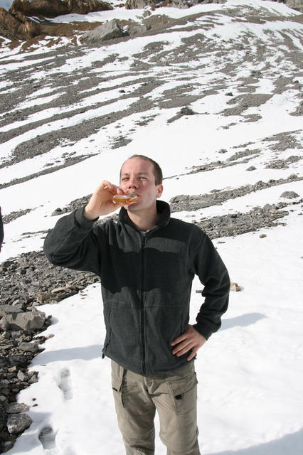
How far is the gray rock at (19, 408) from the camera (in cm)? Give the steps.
Edges: (6, 409), (28, 406)
Physical span ~ 24.8 cm
Span in pixels = sqrt((28 - 6)**2 + (409 - 406)**2) = 22 px
Focal length ~ 360 px
Distance = focal length * physical span / span in pixels = 360 * 24.8 / 22 = 405.8 cm
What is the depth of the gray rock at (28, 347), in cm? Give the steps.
Edges: (19, 346), (39, 349)
Physical span ~ 29.4 cm
Span in pixels = sqrt((39 - 19)**2 + (349 - 346)**2) = 20 px
Distance = focal length * physical span / span in pixels = 360 * 29.4 / 20 = 529.2 cm
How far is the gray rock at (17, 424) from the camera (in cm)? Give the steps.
Edges: (6, 423), (31, 423)
Physical span ~ 25.5 cm
Span in pixels = 31 - 6 = 25 px
Distance = focal length * physical span / span in pixels = 360 * 25.5 / 25 = 367.2 cm
